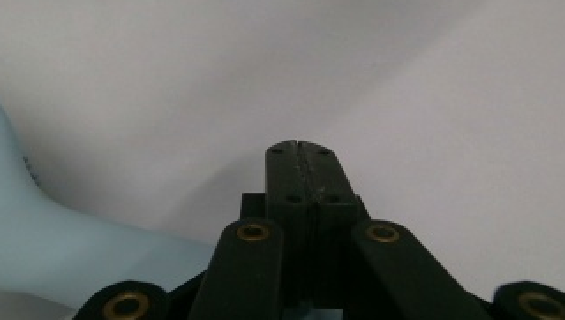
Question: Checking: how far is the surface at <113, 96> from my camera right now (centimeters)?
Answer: 12.8 cm

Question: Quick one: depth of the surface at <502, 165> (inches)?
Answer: 5.2 in

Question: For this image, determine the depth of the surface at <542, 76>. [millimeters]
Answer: 148 mm

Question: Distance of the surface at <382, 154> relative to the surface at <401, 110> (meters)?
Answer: 0.019 m

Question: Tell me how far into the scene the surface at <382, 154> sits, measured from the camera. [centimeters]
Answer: 13.0 cm

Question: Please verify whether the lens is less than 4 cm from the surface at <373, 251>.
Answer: nope

